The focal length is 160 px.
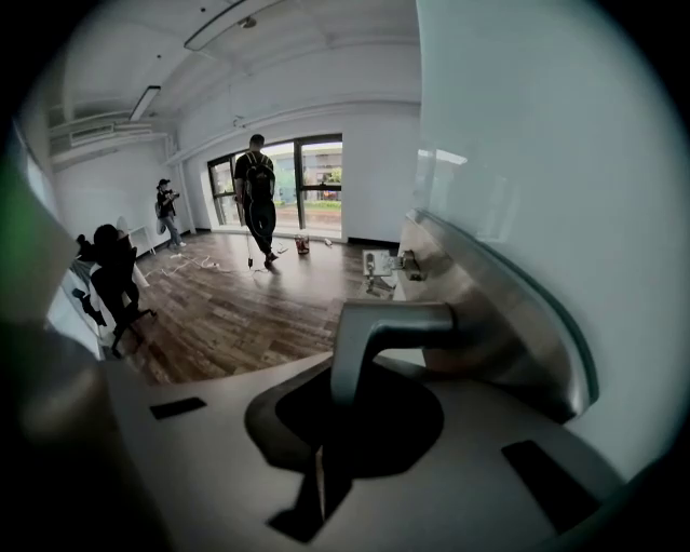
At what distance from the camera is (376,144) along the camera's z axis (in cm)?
189.5

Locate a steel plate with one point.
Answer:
(508, 324)

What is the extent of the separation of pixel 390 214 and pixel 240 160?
7.075ft

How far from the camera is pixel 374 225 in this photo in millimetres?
2550

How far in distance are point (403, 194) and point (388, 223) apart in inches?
19.29

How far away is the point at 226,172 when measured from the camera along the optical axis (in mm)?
2911

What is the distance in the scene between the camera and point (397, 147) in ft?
6.03

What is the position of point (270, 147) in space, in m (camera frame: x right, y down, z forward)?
(-1.414, -2.420, 2.432)

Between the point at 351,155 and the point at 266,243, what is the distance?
5.836 feet

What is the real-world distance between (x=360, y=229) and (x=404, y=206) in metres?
0.80

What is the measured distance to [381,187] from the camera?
86.81 inches

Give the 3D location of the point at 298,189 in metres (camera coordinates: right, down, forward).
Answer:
(-0.863, -1.600, 2.745)

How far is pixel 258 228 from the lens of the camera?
5.969 feet

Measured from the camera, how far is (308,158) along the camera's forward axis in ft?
7.91

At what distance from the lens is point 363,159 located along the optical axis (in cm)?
206.6

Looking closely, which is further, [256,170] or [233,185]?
[233,185]

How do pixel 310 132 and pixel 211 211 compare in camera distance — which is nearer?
pixel 310 132

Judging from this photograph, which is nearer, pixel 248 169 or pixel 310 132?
pixel 248 169
